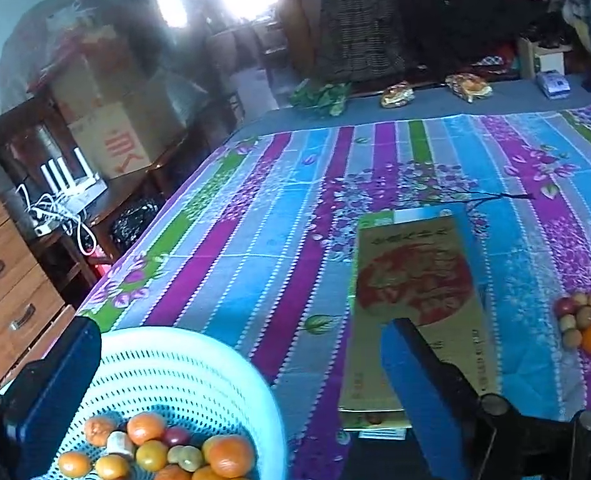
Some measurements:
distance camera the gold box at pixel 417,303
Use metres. 0.333 metres
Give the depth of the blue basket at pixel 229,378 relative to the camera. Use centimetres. 33.1 centimetres
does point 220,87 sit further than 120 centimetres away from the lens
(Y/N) Y
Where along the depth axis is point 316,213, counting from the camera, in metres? 0.724 metres
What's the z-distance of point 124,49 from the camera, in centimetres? 155.0 centimetres
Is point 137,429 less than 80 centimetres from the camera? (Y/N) Y
